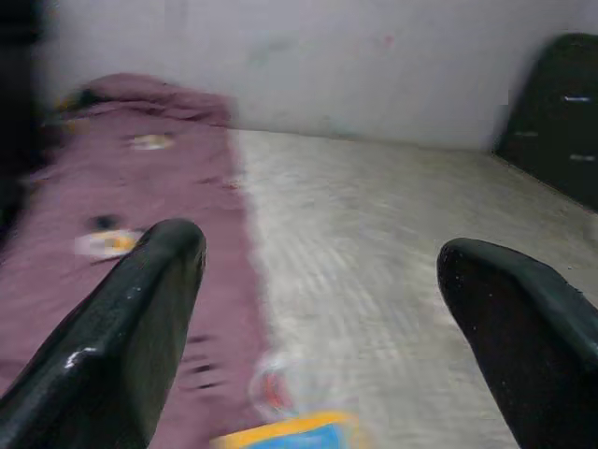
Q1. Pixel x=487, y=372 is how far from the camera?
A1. It's 8.3 cm away.

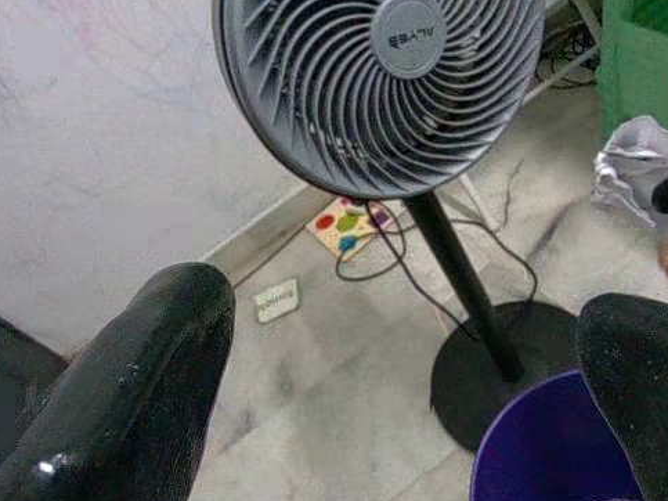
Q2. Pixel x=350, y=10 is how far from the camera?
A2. It's 39.0 cm away.

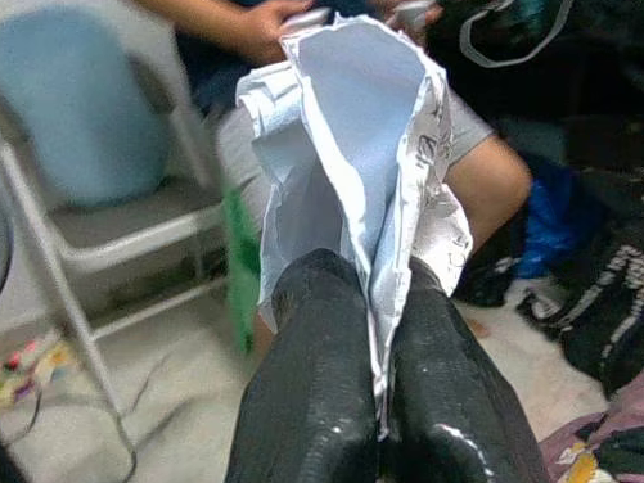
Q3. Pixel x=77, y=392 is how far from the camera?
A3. It's 118.0 cm away.

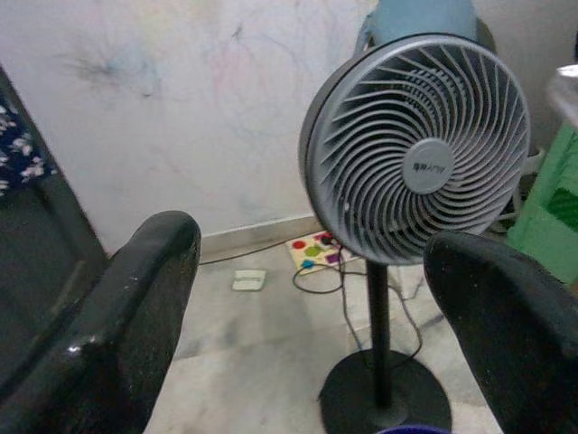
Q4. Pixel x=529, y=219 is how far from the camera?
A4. It's 94.3 cm away.

